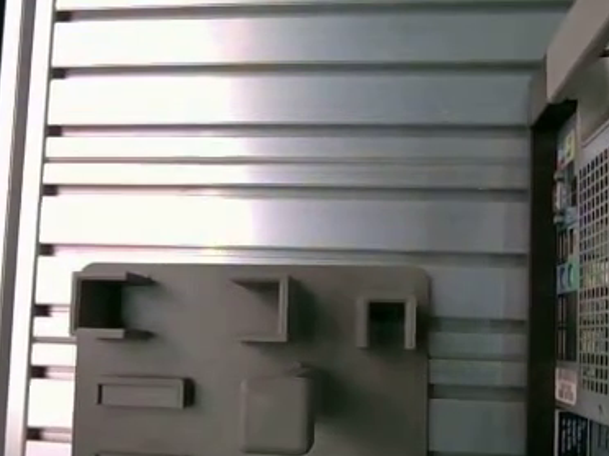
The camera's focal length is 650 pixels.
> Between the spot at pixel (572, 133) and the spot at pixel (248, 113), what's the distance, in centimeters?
about 19.5 cm
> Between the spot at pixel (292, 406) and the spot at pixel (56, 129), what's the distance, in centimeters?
about 28.7 cm
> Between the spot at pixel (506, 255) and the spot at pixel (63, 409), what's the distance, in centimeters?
about 29.3 cm
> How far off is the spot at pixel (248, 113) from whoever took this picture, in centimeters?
about 42.3 cm
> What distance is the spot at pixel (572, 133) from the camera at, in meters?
about 0.350 m
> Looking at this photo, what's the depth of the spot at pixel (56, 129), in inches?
about 17.3 in
